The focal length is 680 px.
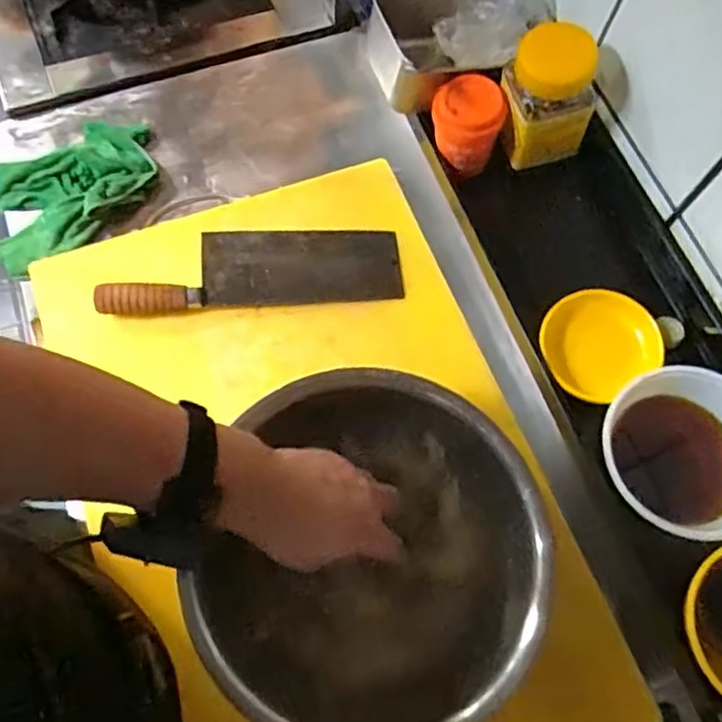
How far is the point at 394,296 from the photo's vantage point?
678 millimetres

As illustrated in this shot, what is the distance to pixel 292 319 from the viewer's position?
2.153ft

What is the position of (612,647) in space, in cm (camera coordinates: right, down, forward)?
(20.5, 23.3, 56.8)

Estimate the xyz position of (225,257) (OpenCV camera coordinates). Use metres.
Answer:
(-0.134, -0.102, 0.662)

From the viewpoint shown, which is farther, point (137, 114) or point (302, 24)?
point (302, 24)

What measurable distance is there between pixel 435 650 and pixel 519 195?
15.98 inches

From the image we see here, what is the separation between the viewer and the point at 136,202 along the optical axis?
0.712 metres

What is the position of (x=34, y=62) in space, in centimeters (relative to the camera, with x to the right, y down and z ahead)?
(-38.1, -34.8, 76.5)

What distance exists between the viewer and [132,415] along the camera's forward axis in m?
0.410

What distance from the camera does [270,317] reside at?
65.6 centimetres

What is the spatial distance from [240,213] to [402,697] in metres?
0.464

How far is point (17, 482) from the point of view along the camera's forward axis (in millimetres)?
390

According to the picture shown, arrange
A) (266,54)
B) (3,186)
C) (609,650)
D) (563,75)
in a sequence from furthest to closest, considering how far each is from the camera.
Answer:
(266,54) > (3,186) > (609,650) > (563,75)

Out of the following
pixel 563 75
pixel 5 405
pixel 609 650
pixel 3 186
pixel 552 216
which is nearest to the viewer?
pixel 5 405

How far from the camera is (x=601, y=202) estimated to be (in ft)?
2.023

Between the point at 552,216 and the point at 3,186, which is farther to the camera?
the point at 3,186

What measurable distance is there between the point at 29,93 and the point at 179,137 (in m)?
0.189

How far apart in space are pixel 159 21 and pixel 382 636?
71.6 cm

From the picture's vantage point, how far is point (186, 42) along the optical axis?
0.785m

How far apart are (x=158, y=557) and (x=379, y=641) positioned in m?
0.199

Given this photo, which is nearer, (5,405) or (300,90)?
(5,405)

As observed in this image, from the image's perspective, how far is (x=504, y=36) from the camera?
0.565 metres

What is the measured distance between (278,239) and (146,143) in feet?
0.659
